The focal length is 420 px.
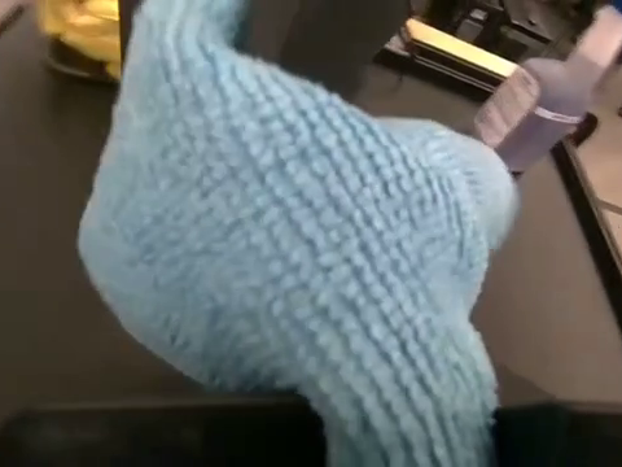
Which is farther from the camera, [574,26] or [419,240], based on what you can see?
[574,26]

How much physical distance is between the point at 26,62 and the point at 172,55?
43.7cm

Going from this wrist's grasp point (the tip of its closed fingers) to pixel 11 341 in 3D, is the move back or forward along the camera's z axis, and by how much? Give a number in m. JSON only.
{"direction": "forward", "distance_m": 0.159}

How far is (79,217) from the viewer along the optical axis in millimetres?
330

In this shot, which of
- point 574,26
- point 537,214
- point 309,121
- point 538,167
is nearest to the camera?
point 309,121

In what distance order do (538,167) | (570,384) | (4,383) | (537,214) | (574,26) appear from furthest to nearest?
(574,26) → (538,167) → (537,214) → (570,384) → (4,383)

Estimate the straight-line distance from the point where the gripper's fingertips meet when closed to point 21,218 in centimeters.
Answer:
30.8

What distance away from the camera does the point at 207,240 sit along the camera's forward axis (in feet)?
0.211

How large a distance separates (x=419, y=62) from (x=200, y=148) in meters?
0.652

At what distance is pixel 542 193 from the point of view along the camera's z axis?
57.5 centimetres

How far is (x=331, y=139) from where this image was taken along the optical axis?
6.3cm

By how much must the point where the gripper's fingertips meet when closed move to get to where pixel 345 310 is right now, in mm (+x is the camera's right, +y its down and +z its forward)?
(-11, -9, -49)

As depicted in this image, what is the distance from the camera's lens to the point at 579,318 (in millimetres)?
455

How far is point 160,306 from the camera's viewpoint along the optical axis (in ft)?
0.228

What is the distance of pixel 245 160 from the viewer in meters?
0.062

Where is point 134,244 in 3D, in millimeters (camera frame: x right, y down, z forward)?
(-29, 2, 70)

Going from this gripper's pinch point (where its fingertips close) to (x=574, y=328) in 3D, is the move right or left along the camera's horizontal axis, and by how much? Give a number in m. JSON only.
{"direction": "right", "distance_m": 0.275}

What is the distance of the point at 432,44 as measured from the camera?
69.2cm

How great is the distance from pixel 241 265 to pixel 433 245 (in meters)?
0.030

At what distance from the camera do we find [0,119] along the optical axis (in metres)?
0.357

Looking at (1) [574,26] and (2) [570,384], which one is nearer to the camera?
(2) [570,384]

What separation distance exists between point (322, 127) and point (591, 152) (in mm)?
3300

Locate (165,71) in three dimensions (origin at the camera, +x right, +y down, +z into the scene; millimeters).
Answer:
(-22, -24, 64)

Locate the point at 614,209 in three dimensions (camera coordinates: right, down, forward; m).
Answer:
(1.806, -0.143, 2.387)

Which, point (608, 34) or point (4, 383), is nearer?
point (4, 383)
